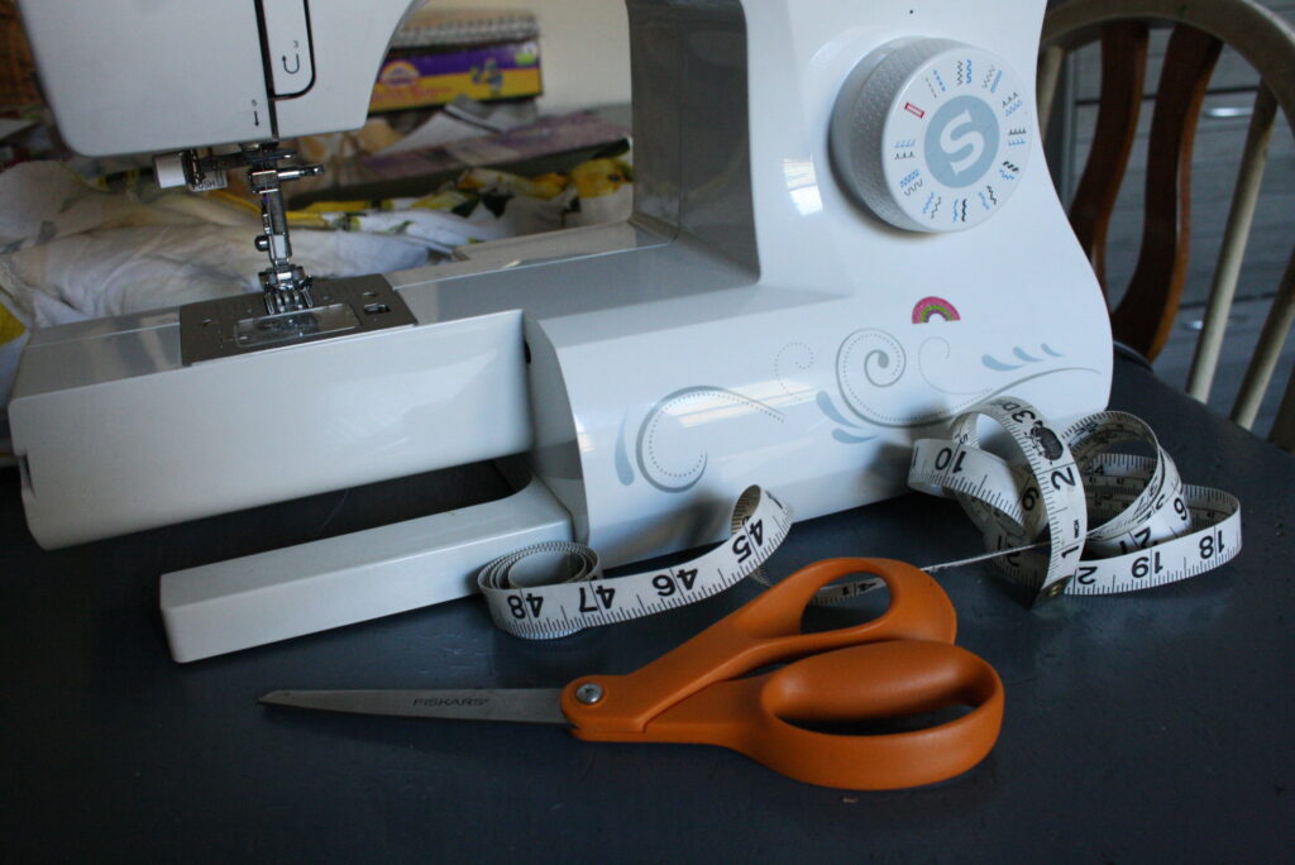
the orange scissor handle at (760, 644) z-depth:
469 mm.
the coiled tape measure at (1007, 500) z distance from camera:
516 mm.
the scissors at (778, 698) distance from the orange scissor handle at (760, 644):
23 mm.
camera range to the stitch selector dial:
537 mm.
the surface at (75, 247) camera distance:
689 mm.
